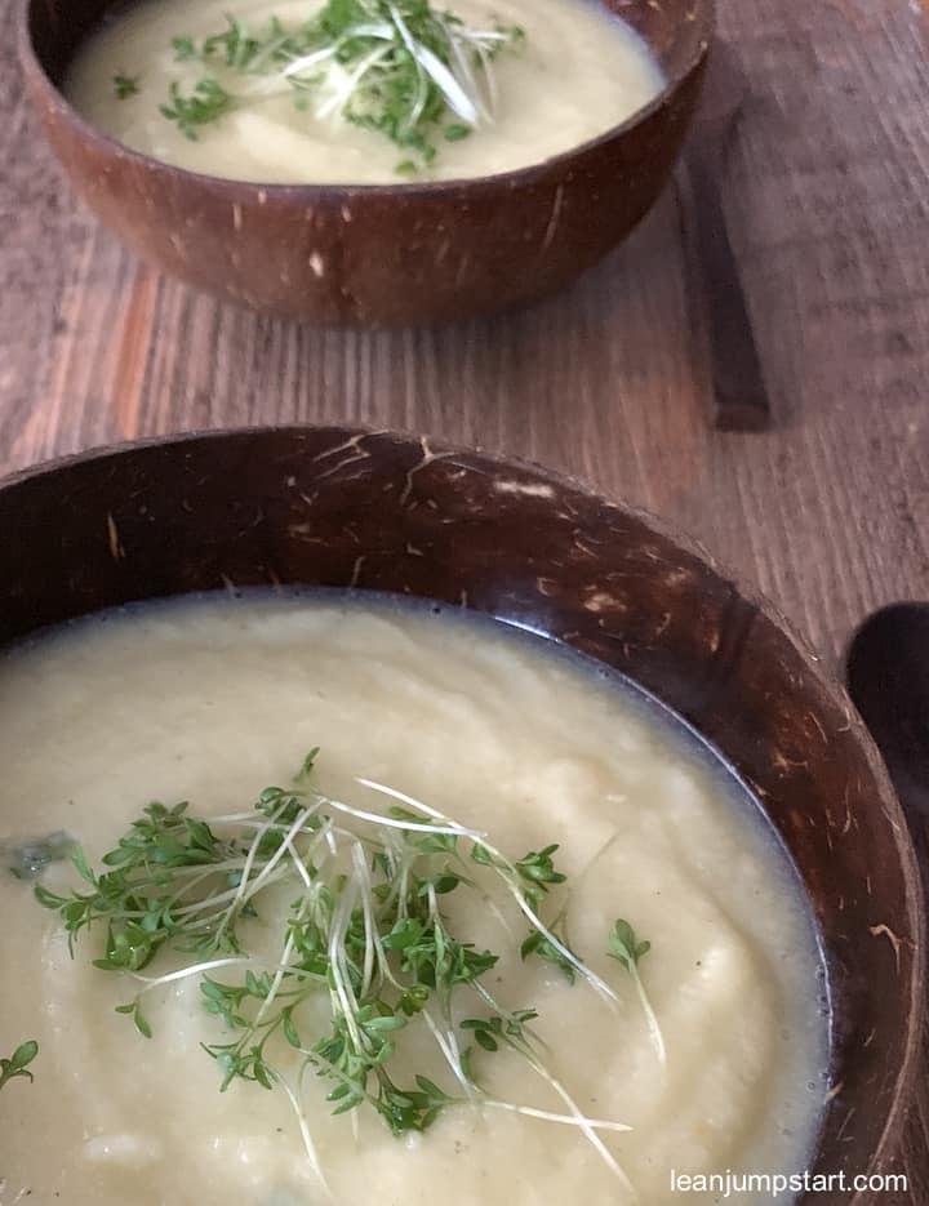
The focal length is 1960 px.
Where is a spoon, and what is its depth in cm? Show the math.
Location: (720, 256)
Edges: (716, 43), (732, 430)
Apparent size = sqrt((732 - 716)^2 + (430 - 43)^2) = 387 px
True size: about 7.0 cm
Distance = focal length * true size / apparent size = 1960 * 7.0 / 387 = 35.5 cm
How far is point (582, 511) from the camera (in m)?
0.26
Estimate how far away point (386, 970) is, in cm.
23.0
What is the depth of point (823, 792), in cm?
25.0
